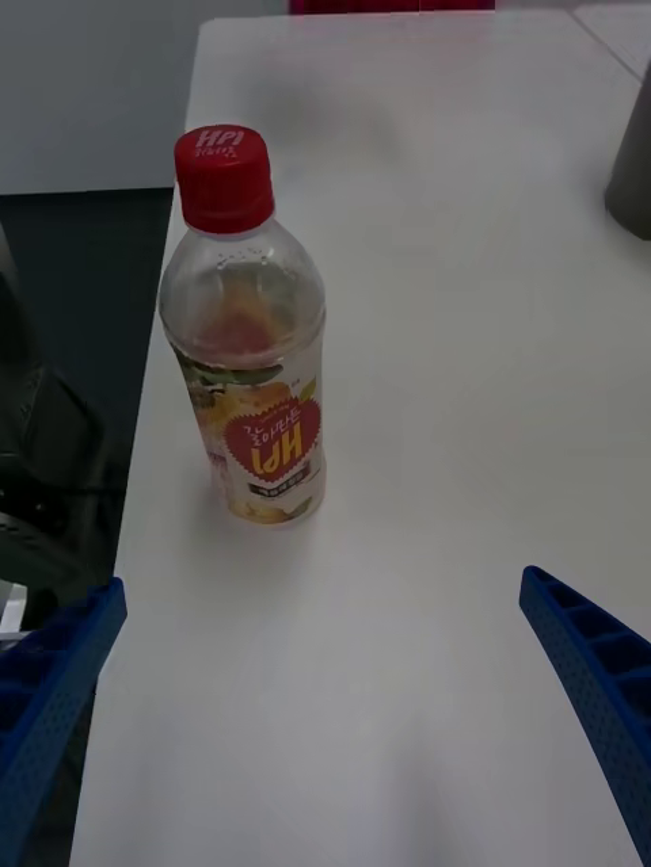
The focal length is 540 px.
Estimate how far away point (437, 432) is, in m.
0.353
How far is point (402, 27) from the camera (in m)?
0.813
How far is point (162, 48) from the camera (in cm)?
154.5
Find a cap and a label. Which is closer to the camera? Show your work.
Cap: at (224, 179), depth: about 16.3 cm
Label: at (265, 447), depth: about 24.4 cm
Depths: 16.3 < 24.4
Closer: cap
